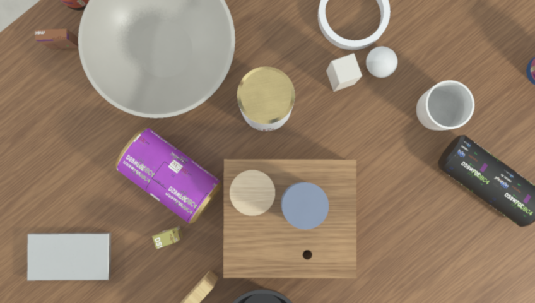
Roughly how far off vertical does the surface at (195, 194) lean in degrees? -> approx. 84°
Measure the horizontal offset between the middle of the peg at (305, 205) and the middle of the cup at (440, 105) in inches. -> approx. 9 inches
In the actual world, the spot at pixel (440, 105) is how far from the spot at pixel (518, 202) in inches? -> approx. 6 inches
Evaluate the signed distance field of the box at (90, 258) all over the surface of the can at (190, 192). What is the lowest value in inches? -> approx. 3 inches
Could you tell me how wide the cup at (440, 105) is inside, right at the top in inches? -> approx. 2 inches
